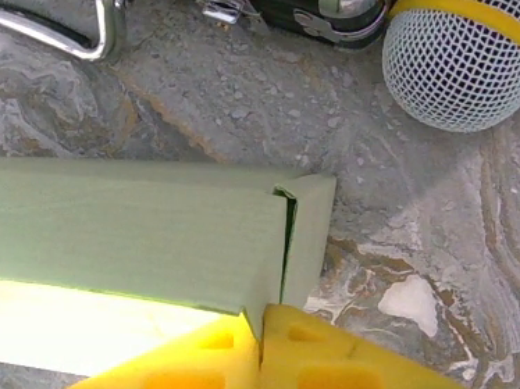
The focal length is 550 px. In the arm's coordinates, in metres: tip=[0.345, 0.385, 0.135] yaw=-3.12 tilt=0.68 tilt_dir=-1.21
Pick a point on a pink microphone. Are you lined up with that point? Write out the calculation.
Pink microphone: at (476, 29)
Where the gripper would land, going straight down: (342, 285)
Error right in the picture ≈ 0.049 m
Error up in the picture ≈ 0.074 m
Picture right, in the arm's axes = (cos(yaw), sin(yaw)) = (cos(-3.12), sin(-3.12)) = (-1.000, -0.022)
Picture up, in the arm's axes = (-sin(yaw), cos(yaw)) = (0.022, -1.000)
Move = error right × picture right + error up × picture up = 0.049 × (-1.000, -0.022) + 0.074 × (0.022, -1.000) = (-0.047, -0.075) m
New position = tip + move = (0.345, 0.385) + (-0.047, -0.075) = (0.298, 0.310) m
Length of the move = √((-0.047)² + (-0.075)²) = 0.089 m
Lined up (within 0.02 m)? 0.089 ≥ 0.02, so no
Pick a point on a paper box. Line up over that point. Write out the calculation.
Paper box: at (46, 238)
Where the gripper would land, going straight down: (342, 285)
Error right in the picture ≈ -0.034 m
Error up in the picture ≈ 0.018 m
Picture right, in the arm's axes = (cos(yaw), sin(yaw)) = (cos(-3.12), sin(-3.12)) = (-1.000, -0.022)
Picture up, in the arm's axes = (-sin(yaw), cos(yaw)) = (0.022, -1.000)
Move = error right × picture right + error up × picture up = -0.034 × (-1.000, -0.022) + 0.018 × (0.022, -1.000) = (0.034, -0.017) m
New position = tip + move = (0.345, 0.385) + (0.034, -0.017) = (0.379, 0.368) m
Length of the move = √(0.034² + (-0.017)²) = 0.038 m
Already lined up (within 0.02 m)? 0.038 ≥ 0.02, so no
